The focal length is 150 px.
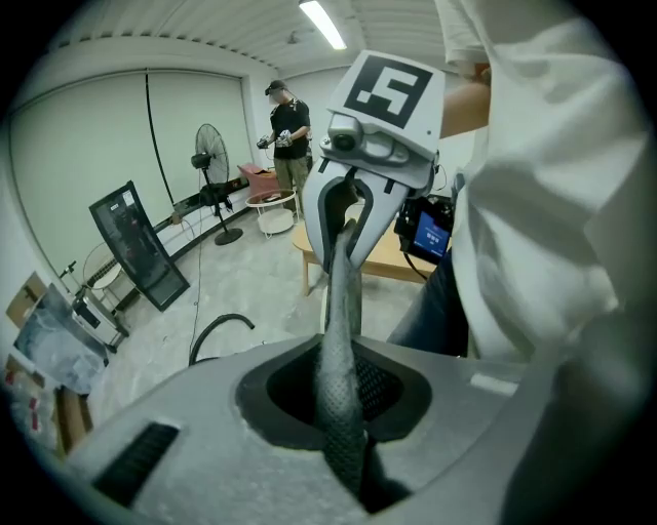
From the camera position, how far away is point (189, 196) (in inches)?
71.98

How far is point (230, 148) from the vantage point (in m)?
2.226

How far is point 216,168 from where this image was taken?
1.509 metres

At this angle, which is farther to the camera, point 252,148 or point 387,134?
point 252,148

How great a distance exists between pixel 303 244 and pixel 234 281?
2.999 ft

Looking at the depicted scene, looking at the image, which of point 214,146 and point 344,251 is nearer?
point 344,251

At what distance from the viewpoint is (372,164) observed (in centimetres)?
12.3

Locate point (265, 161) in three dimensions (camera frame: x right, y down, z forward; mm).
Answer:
(-1340, -2046, 2853)

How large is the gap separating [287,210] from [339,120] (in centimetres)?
215.0

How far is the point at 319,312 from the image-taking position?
106.0 cm

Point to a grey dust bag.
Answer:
(338,309)

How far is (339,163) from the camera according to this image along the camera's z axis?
13.5 centimetres

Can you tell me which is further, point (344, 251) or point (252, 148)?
point (252, 148)

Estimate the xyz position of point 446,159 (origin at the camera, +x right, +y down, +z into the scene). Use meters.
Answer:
(2.274, -1.904, 2.270)

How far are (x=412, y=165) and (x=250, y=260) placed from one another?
1708 millimetres

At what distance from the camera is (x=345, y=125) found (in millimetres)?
97

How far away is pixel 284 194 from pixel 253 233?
0.712 metres

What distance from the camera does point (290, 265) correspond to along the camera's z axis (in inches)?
58.22
